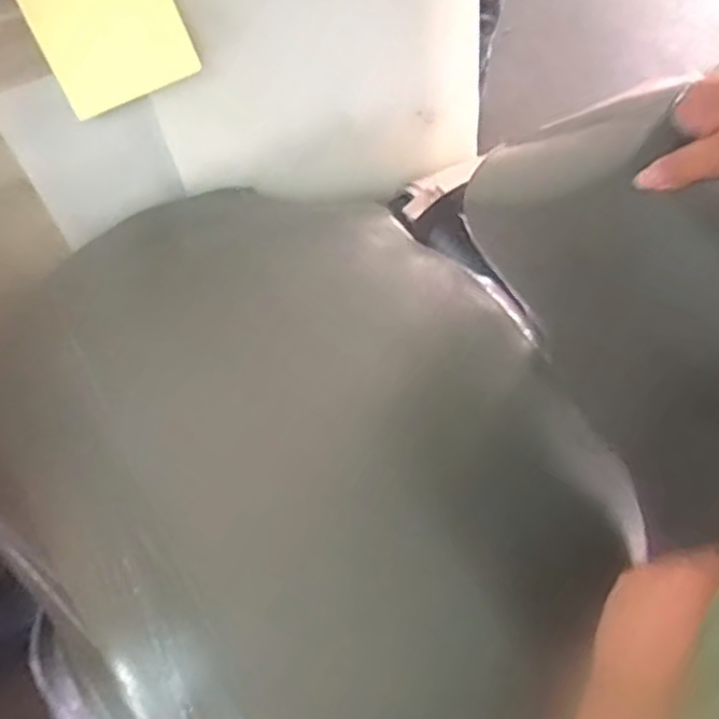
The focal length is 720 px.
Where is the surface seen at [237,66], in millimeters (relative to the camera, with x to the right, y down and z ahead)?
(-207, -492, 1233)

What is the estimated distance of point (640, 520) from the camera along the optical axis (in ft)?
3.089

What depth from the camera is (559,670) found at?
0.880 metres

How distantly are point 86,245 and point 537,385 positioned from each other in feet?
2.828

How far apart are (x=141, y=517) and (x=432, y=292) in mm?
547

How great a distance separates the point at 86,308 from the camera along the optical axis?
1.350m

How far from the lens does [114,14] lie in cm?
106.3

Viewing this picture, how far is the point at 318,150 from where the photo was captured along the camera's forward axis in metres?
1.386

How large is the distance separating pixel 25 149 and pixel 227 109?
1.122 ft

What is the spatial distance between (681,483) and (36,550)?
2.858 feet

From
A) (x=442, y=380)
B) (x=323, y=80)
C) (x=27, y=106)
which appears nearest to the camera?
(x=442, y=380)

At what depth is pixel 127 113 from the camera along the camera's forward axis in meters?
1.214

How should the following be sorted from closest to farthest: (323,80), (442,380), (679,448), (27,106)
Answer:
(679,448), (442,380), (27,106), (323,80)

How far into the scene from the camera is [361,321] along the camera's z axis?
3.623ft

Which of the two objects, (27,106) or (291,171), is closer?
(27,106)

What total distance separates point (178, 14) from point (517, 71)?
2.641ft

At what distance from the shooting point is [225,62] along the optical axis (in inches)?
48.09

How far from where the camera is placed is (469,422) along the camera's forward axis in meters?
1.013

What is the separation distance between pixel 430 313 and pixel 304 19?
1.796 feet

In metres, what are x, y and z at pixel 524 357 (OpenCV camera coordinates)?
(0.233, 0.000, 1.019)

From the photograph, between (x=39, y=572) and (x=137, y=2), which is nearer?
(x=39, y=572)

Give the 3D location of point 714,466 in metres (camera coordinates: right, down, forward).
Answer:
(0.451, 0.138, 0.913)

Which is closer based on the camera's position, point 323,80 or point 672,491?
point 672,491
